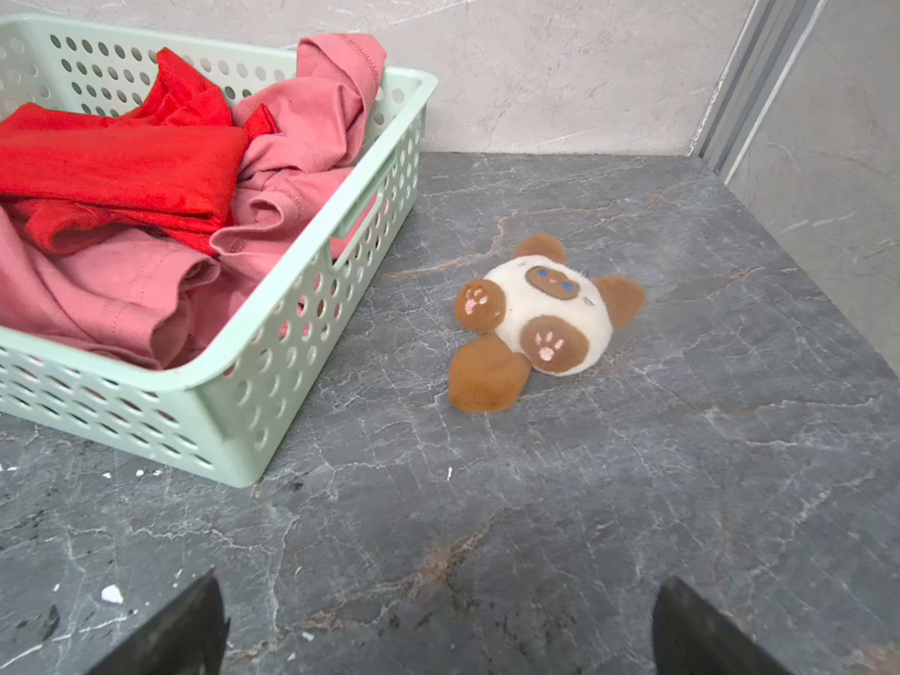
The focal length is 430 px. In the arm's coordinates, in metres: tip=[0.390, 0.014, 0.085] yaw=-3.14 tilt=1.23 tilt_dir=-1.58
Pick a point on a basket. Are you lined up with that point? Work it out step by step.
Basket: pixel (204, 416)
Where the gripper would land if lowered straight down: (428, 668)
Error right in the image ≈ -0.074 m
Error up in the image ≈ 0.053 m
Image right, in the arm's axes = (cos(yaw), sin(yaw)) = (cos(-3.14), sin(-3.14)) = (-1.000, -0.002)
Image up, in the arm's axes = (-sin(yaw), cos(yaw)) = (0.002, -1.000)
Move = error right × image right + error up × image up = -0.074 × (-1.000, -0.002) + 0.053 × (0.002, -1.000) = (0.074, -0.053) m
Target = tip + move = (0.390, 0.014) + (0.074, -0.053) = (0.464, -0.039) m
Distance to move = √(0.074² + (-0.053)²) = 0.091 m
Lined up (within 0.02 m)? 0.091 ≥ 0.02, so no
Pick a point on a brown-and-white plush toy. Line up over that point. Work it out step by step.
Brown-and-white plush toy: pixel (548, 317)
Where the gripper would land if lowered straight down: (428, 668)
Error right in the image ≈ 0.055 m
Error up in the image ≈ 0.127 m
Image right, in the arm's axes = (cos(yaw), sin(yaw)) = (cos(-3.14), sin(-3.14)) = (-1.000, -0.002)
Image up, in the arm's axes = (-sin(yaw), cos(yaw)) = (0.002, -1.000)
Move = error right × image right + error up × image up = 0.055 × (-1.000, -0.002) + 0.127 × (0.002, -1.000) = (-0.055, -0.127) m
Target = tip + move = (0.390, 0.014) + (-0.055, -0.127) = (0.335, -0.113) m
Distance to move = √((-0.055)² + (-0.127)²) = 0.138 m
Lined up to begin with (within 0.02 m)? 0.138 ≥ 0.02, so no
